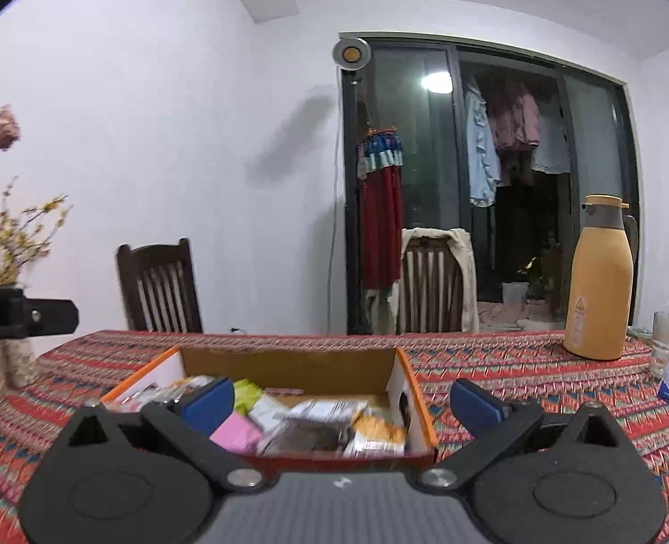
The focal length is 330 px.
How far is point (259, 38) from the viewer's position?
1.835m

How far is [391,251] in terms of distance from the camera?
1.523 meters

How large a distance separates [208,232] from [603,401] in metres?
1.539

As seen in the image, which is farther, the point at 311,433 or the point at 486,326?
the point at 486,326

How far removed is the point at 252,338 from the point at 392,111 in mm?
1849

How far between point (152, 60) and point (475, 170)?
216.9 cm

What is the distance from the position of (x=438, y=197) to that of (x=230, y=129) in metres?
1.308

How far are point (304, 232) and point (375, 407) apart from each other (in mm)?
1630

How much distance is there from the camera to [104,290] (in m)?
0.790

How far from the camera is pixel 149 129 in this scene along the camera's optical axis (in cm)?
96.9

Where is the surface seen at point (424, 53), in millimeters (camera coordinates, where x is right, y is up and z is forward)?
(601, 1525, 1870)

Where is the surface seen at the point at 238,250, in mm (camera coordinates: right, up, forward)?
(-545, 125, 1824)

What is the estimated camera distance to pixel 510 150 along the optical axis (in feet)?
8.602

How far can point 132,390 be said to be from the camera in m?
0.317

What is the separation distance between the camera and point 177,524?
37mm

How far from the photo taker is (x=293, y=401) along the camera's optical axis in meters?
0.419

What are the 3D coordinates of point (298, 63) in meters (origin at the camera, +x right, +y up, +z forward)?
(-0.239, 1.364, 1.845)

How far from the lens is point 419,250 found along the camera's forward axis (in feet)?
5.303

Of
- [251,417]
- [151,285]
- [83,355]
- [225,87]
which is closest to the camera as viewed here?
[251,417]

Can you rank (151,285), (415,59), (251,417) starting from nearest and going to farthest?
(251,417) → (151,285) → (415,59)

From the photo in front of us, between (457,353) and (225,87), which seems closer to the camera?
(457,353)

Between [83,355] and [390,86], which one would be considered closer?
[83,355]

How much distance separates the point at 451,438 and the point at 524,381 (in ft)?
0.655
